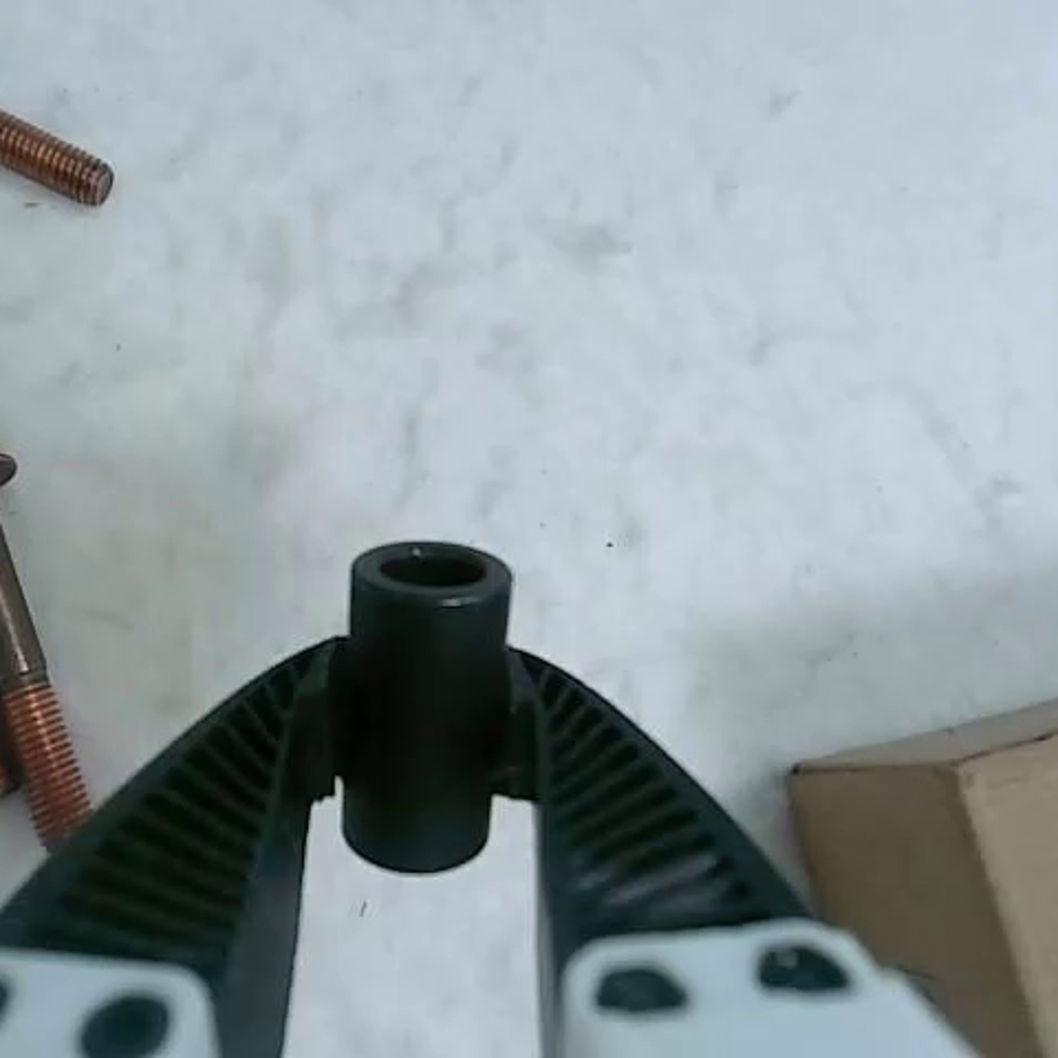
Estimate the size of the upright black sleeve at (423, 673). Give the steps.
Real size ≈ 4.2 cm
Edges: (423, 543), (423, 871)
Size in the image = 871 − 543 = 328 px
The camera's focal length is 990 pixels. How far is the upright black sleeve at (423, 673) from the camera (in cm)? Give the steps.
Distance from the camera = focal length × real size / size in the image = 990 × 4.2 / 328 = 12.7 cm
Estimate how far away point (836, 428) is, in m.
0.219
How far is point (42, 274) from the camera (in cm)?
20.0
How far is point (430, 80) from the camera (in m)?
0.225
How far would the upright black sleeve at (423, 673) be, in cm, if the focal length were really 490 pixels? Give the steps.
Distance from the camera = focal length × real size / size in the image = 490 × 4.2 / 328 = 6.3 cm
